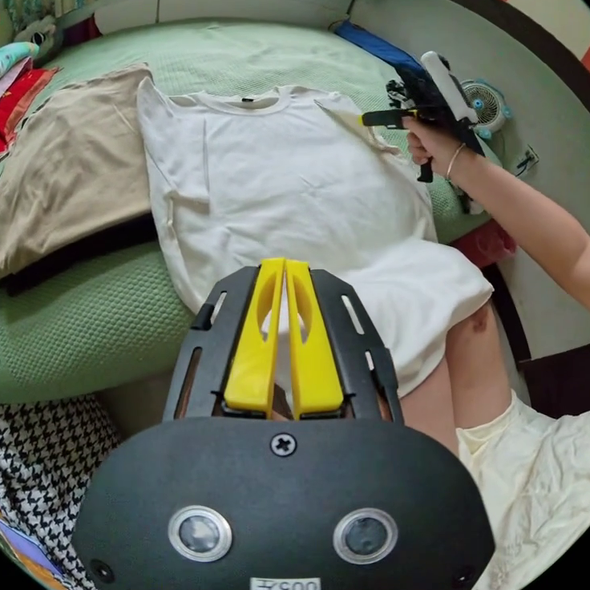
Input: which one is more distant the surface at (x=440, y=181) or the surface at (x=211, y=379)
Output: the surface at (x=440, y=181)
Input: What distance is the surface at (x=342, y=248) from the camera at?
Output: 12 inches
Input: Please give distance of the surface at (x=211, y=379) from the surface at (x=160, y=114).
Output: 15 inches
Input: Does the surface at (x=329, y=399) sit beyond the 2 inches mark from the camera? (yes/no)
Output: yes
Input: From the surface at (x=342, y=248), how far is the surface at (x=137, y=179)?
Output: 11 inches
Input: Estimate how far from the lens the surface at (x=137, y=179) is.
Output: 8 inches
